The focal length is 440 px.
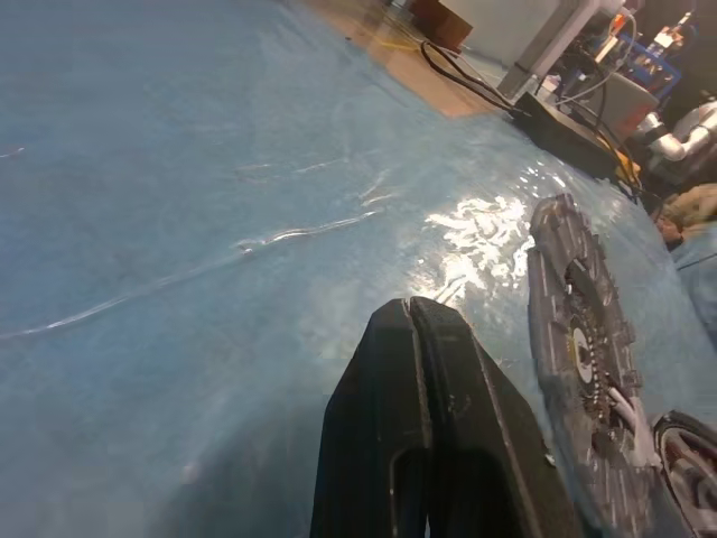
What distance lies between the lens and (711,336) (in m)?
0.46

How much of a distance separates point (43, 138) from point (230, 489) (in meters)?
0.15

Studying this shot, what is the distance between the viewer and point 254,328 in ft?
0.48

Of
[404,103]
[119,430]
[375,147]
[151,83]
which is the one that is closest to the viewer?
[119,430]

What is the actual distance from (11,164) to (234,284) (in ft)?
0.28

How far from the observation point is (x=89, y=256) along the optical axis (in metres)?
0.14

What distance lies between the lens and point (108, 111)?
0.640 feet

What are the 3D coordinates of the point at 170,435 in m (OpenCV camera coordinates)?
(-0.049, 0.042, 0.111)

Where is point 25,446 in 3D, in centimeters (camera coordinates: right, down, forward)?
(-7.5, 3.9, 9.5)

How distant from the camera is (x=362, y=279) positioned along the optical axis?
0.20 metres

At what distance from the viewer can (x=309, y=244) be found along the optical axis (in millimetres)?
197

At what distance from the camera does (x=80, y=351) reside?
11.4cm

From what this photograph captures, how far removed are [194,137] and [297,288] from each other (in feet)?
0.33

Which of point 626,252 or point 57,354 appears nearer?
point 57,354

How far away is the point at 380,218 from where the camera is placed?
0.25 meters

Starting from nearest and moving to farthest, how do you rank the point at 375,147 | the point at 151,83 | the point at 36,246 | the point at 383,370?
the point at 383,370
the point at 36,246
the point at 151,83
the point at 375,147

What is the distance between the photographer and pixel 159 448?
10.8cm

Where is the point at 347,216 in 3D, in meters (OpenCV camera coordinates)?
(-0.007, -0.030, 0.231)

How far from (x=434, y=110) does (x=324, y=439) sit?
0.47 m

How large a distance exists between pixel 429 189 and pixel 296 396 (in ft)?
0.69

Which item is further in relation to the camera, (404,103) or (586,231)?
(404,103)

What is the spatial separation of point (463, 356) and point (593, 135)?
0.77 metres

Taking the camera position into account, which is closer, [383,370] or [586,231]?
[383,370]
